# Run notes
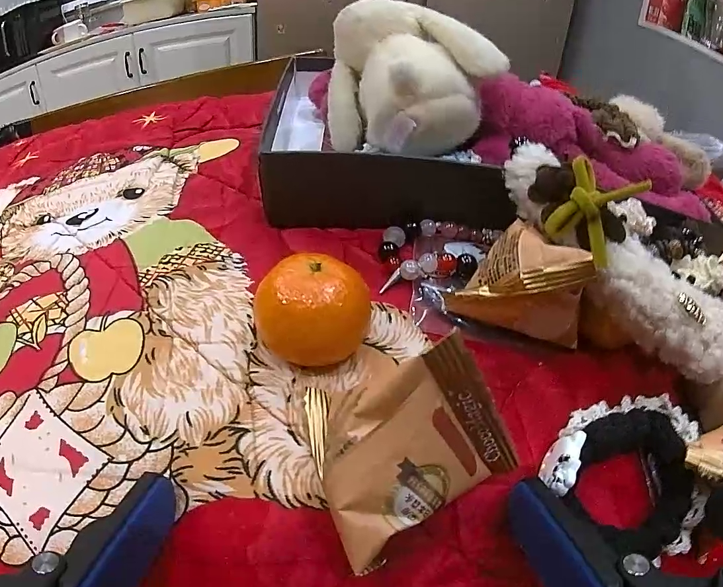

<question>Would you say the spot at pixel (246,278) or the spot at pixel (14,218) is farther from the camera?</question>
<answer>the spot at pixel (14,218)</answer>
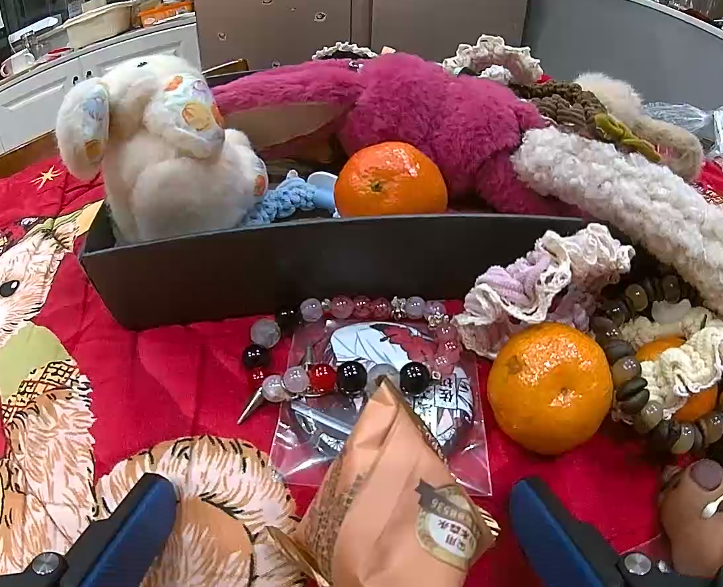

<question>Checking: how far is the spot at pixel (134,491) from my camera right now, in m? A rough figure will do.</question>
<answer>around 0.09 metres</answer>
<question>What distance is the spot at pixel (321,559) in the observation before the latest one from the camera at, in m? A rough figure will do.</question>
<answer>around 0.09 metres</answer>
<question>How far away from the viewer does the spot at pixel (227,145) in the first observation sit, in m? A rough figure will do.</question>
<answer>around 0.26 metres</answer>
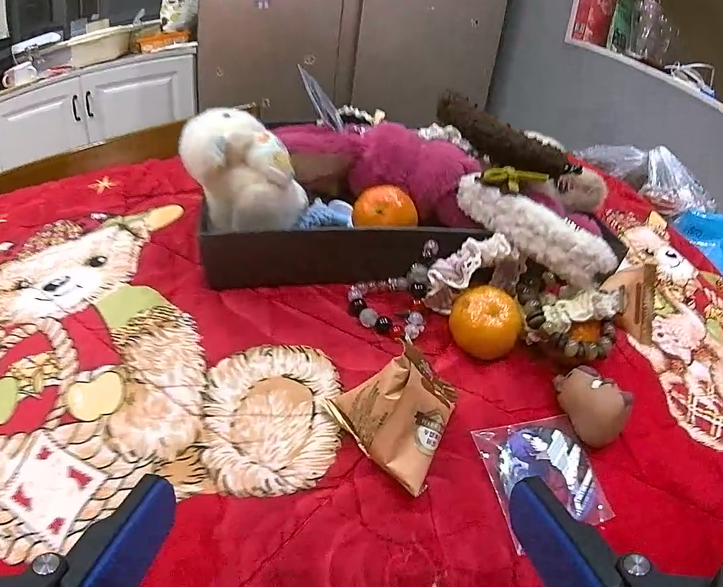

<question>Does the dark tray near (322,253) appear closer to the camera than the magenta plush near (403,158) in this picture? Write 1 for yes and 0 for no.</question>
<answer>1</answer>
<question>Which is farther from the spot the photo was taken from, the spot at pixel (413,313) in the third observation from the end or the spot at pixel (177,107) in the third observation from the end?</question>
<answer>the spot at pixel (177,107) in the third observation from the end</answer>
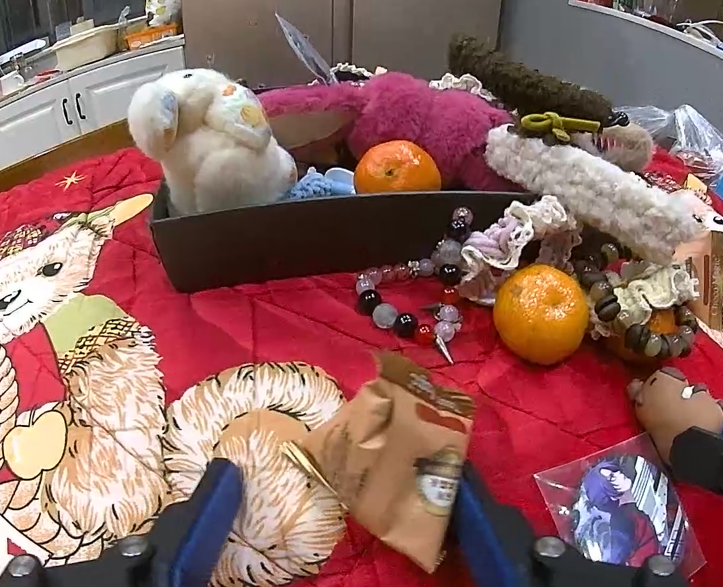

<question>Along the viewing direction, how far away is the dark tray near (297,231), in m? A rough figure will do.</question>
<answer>around 0.17 metres</answer>
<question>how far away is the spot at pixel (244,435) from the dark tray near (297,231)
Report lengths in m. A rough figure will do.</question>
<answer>around 0.09 metres</answer>
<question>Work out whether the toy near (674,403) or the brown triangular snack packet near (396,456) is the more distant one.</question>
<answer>the toy</answer>
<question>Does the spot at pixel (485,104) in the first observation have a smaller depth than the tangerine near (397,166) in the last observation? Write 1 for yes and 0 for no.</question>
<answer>0</answer>
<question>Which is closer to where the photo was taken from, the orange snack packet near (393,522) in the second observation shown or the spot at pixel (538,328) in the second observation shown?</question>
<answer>the orange snack packet near (393,522) in the second observation shown</answer>
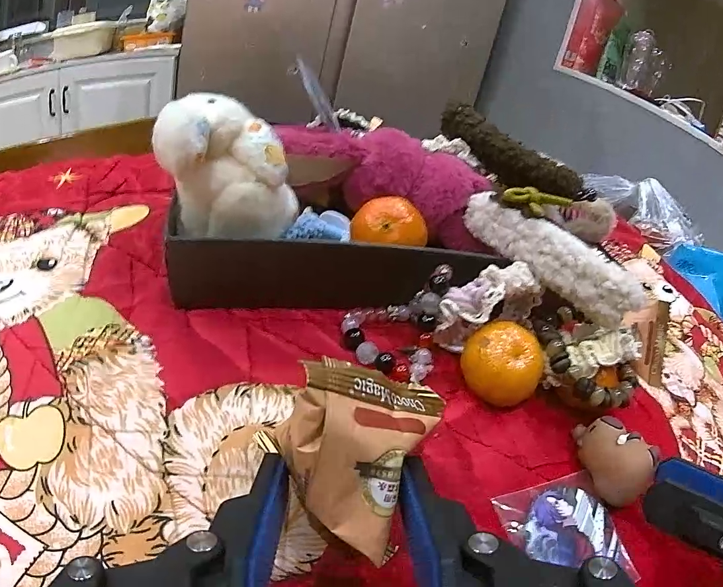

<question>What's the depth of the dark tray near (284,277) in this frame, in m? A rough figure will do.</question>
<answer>around 0.19 metres</answer>
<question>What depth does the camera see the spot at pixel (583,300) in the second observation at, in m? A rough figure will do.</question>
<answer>around 0.12 metres</answer>
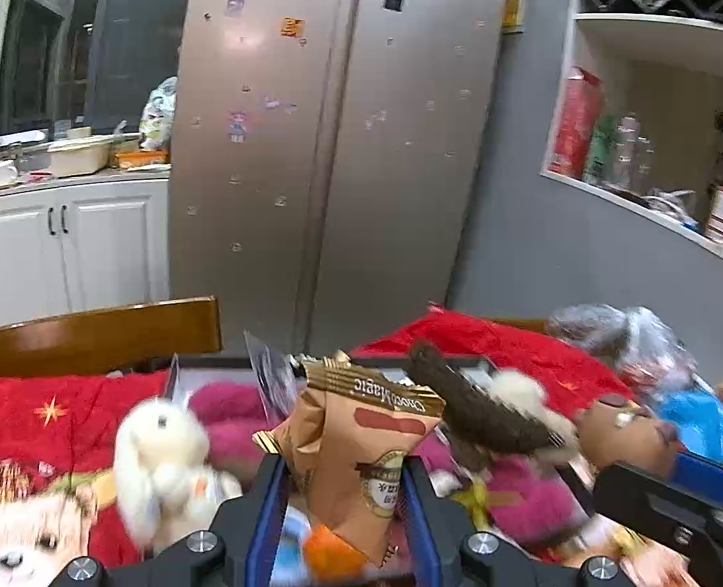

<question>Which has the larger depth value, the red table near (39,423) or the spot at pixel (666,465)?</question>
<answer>the red table near (39,423)</answer>
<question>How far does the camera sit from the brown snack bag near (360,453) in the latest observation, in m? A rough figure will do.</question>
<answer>around 0.09 metres</answer>
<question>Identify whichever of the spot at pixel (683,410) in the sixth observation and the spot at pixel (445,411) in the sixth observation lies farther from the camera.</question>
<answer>the spot at pixel (683,410) in the sixth observation</answer>
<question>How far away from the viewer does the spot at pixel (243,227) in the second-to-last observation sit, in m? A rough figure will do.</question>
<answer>around 0.18 metres</answer>
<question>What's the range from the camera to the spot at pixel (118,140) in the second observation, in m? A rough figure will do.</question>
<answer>around 0.11 metres</answer>
